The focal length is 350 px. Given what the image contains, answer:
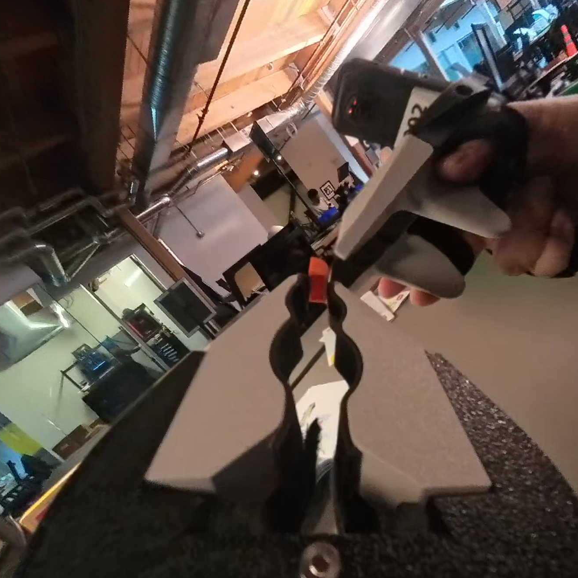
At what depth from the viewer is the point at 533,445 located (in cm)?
6.4

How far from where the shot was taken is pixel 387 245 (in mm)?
183

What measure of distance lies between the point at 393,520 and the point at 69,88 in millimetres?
4614

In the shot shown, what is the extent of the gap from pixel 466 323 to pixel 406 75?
0.26 meters

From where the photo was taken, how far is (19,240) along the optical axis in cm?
455.4

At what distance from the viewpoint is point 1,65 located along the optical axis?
3.25m

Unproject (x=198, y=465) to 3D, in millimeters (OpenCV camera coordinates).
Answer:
(-17, 34, 65)

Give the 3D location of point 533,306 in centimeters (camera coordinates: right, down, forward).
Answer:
(23.4, 1.9, 31.6)

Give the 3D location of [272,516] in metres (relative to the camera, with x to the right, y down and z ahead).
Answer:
(-0.011, 0.184, 0.267)

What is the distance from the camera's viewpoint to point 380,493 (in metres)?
0.06

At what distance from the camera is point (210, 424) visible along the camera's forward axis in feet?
0.24

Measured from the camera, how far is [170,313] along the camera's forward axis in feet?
7.40

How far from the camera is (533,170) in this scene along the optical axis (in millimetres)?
180

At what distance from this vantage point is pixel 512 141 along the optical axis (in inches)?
6.15
